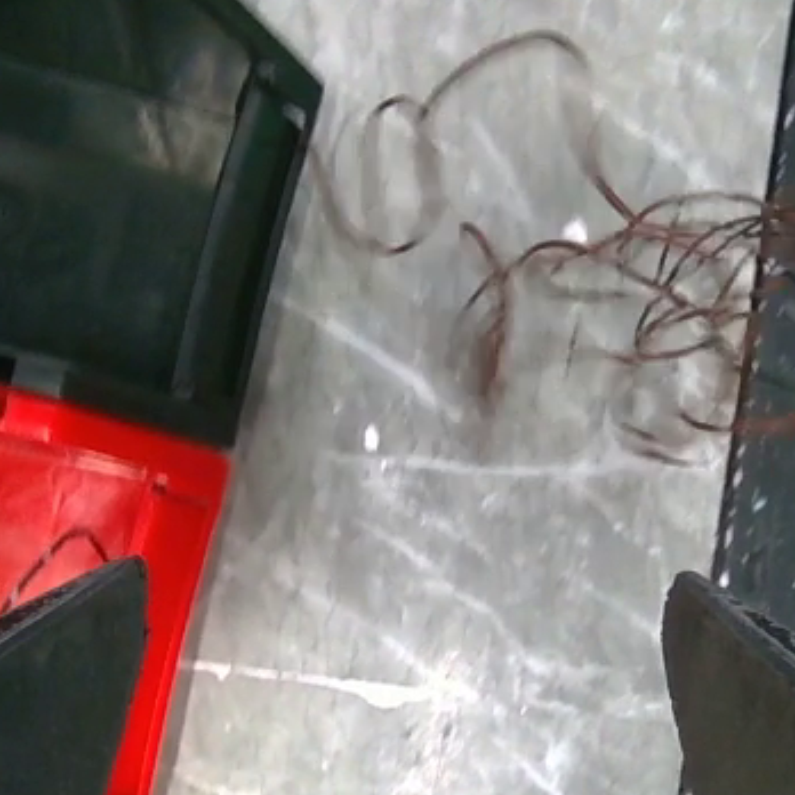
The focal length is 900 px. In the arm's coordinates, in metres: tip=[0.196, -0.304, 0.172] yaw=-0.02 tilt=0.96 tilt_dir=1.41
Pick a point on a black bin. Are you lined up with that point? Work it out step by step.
Black bin: at (7, 151)
Going straight down, the gripper lands at: (336, 565)
Offset right in the image ≈ -0.109 m
Offset up in the image ≈ 0.132 m
Image right, in the arm's axes = (cos(yaw), sin(yaw)) = (cos(-0.02), sin(-0.02)) = (1.000, -0.020)
Image up, in the arm's axes = (-sin(yaw), cos(yaw)) = (0.020, 1.000)
Move = offset right × image right + offset up × image up = -0.109 × (1.000, -0.020) + 0.132 × (0.020, 1.000) = (-0.106, 0.134) m
Goal = tip + move = (0.196, -0.304) + (-0.106, 0.134) = (0.090, -0.170) m
Distance to move = √((-0.106)² + 0.134²) = 0.171 m
Lined up (within 0.02 m)? 0.171 ≥ 0.02, so no
